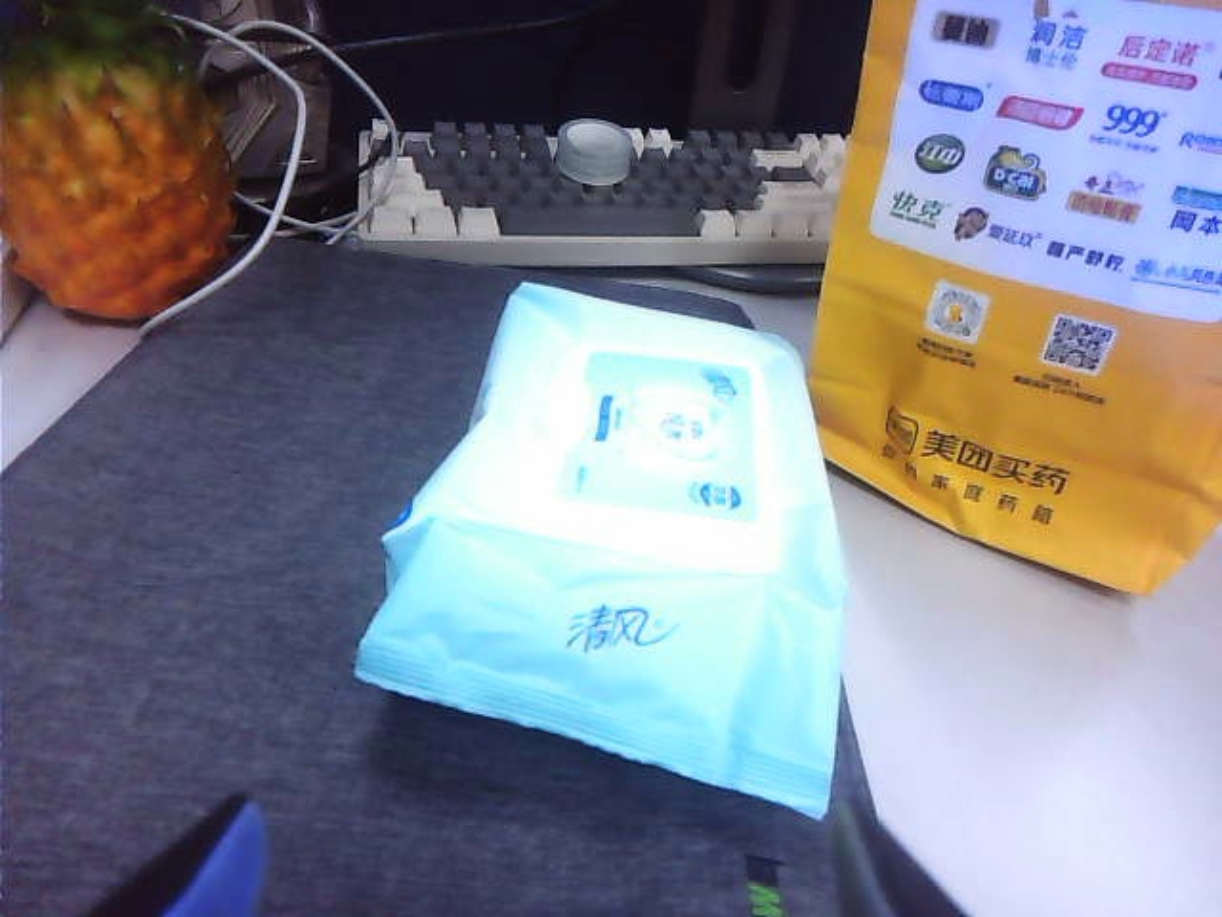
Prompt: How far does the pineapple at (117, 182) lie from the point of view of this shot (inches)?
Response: 14.8 in

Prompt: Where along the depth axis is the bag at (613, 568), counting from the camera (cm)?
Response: 22.4 cm

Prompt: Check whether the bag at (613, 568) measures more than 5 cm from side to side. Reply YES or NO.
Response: YES

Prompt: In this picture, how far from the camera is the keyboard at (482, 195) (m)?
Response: 0.514 m

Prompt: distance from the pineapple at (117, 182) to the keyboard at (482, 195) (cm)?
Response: 19.6 cm

